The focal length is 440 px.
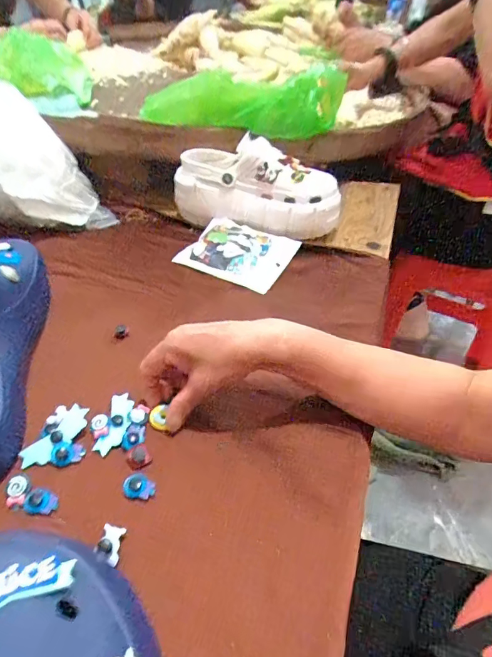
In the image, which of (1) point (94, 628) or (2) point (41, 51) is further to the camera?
(2) point (41, 51)

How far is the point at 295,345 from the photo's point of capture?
375 millimetres

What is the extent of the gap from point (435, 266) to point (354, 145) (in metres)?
0.30

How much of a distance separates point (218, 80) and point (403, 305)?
658 millimetres

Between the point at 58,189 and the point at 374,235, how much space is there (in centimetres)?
47.3

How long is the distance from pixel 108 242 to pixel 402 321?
29.93 inches

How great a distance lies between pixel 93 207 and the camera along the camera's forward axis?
0.67 metres

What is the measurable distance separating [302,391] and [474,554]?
81.6 cm

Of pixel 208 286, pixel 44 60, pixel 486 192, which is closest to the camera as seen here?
pixel 208 286

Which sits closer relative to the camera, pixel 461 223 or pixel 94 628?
pixel 94 628

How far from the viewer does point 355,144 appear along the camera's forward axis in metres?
0.81

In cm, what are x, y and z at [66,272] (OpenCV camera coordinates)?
(-23.9, -7.5, 58.1)

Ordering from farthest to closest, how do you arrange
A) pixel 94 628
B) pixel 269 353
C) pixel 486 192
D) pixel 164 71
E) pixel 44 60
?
pixel 164 71 > pixel 44 60 > pixel 486 192 > pixel 269 353 > pixel 94 628

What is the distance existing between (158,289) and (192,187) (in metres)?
0.18

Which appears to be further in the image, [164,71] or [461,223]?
[164,71]

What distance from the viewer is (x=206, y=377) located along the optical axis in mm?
359

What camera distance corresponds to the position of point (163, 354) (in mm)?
373

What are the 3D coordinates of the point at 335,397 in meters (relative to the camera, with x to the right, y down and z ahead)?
(0.080, 0.062, 0.389)

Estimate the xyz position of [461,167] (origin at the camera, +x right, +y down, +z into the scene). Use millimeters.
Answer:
(374, -279, 757)

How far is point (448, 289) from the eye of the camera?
98.8 centimetres

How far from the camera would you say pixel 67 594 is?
0.24 meters

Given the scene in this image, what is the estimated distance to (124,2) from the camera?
1.83 meters

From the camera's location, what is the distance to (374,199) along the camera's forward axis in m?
0.76
